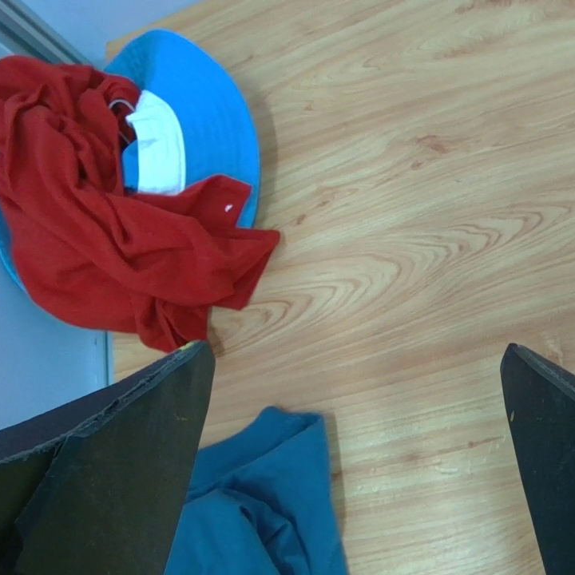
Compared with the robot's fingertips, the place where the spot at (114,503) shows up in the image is lower.
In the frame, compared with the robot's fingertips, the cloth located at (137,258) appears higher.
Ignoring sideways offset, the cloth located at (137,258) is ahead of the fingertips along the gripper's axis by 15.9 cm.
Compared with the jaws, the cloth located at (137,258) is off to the left.
